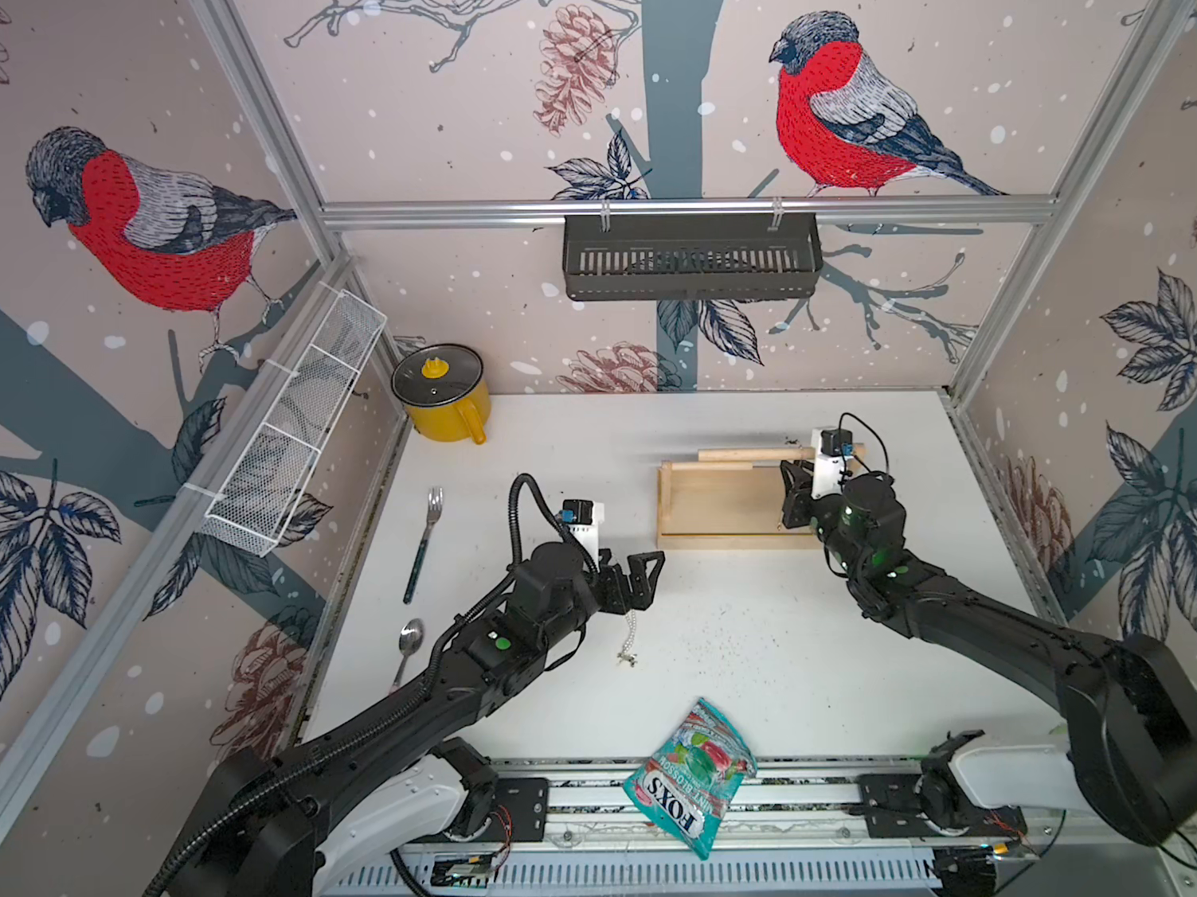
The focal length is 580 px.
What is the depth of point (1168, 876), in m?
0.71
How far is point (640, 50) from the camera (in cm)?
80.3
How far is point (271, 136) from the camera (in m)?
0.83
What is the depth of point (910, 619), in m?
0.61
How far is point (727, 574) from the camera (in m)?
0.98
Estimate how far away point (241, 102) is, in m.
0.79
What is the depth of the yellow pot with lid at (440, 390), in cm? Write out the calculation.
Edge pixels: (434, 438), (447, 343)
Real span ≈ 19.5 cm
Apparent span = √((447 − 434)² + (438 − 343)²) = 96 px
Depth = focal length × real span / apparent span = 580 × 19.5 / 96 = 117.8 cm
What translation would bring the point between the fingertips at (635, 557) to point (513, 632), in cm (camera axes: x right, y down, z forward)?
-12.8, 4.7, -17.7
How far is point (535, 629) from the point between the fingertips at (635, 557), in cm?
22.6
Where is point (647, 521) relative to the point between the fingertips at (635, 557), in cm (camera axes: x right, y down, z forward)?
1.5, -2.0, 22.6
